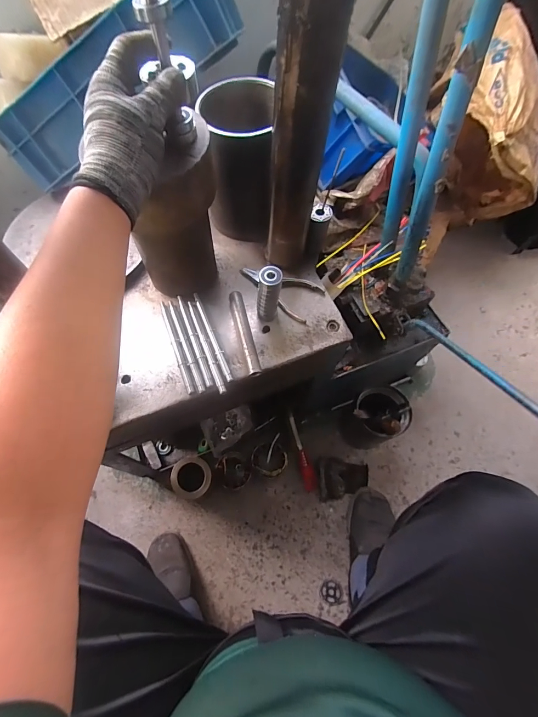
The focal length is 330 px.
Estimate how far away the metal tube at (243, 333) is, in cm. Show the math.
Endpoints: (233, 292), (255, 375)
True size ≈ 13.1 cm
Size in the image = sqrt((255 - 233)^2 + (375 - 292)^2) = 86 px
Depth = focal length * true size / size in the image = 330 * 13.1 / 86 = 50.3 cm
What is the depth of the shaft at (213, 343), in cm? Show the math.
Endpoints: (196, 295), (230, 381)
True size ≈ 14.2 cm
Size in the image = sqrt((230 - 196)^2 + (381 - 295)^2) = 92 px
Depth = focal length * true size / size in the image = 330 * 14.2 / 92 = 50.9 cm
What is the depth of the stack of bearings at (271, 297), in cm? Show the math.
Endpoints: (271, 265), (267, 322)
True size ≈ 8.5 cm
Size in the image = sqrt((271 - 267)^2 + (322 - 265)^2) = 57 px
Depth = focal length * true size / size in the image = 330 * 8.5 / 57 = 49.2 cm
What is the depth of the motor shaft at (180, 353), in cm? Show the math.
Endpoints: (164, 302), (191, 394)
True size ≈ 14.6 cm
Size in the image = sqrt((191 - 164)^2 + (394 - 302)^2) = 96 px
Depth = focal length * true size / size in the image = 330 * 14.6 / 96 = 50.2 cm
